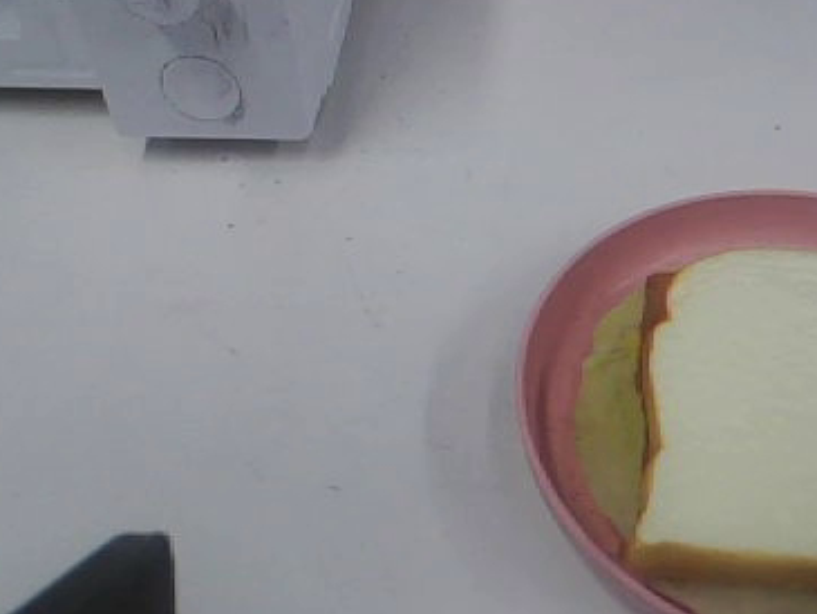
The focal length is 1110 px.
Input: How far across, left or right, is the white sliced-bread sandwich at (800, 411) from the jaws? No need to be exact.
Output: Right by 10 centimeters.
